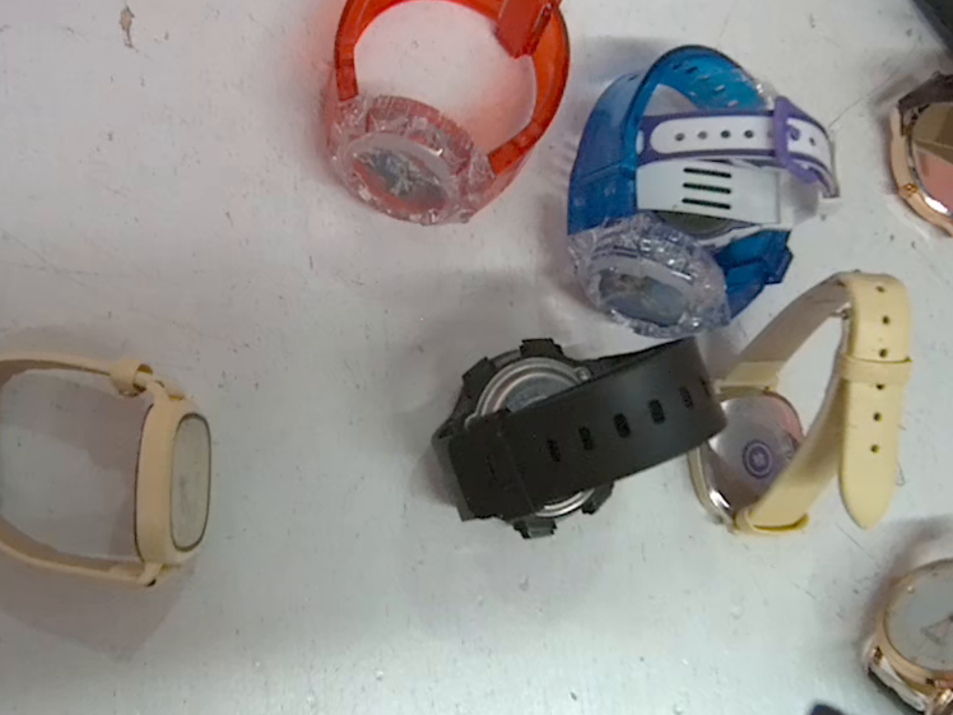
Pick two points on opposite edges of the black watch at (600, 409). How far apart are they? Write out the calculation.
True size ≈ 5.9 cm
Edges: (451, 475), (704, 364)
Size in the image = √((704 - 451)² + (475 - 364)²) = 276 px
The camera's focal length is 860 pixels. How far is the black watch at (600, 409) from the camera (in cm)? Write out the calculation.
Depth = focal length · true size / size in the image = 860 · 5.9 / 276 = 18.4 cm
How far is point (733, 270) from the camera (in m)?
0.237
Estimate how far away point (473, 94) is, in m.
0.250
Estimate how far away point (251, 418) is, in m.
0.218
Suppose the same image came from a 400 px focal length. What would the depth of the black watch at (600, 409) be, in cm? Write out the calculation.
Depth = focal length · true size / size in the image = 400 · 5.9 / 276 = 8.6 cm
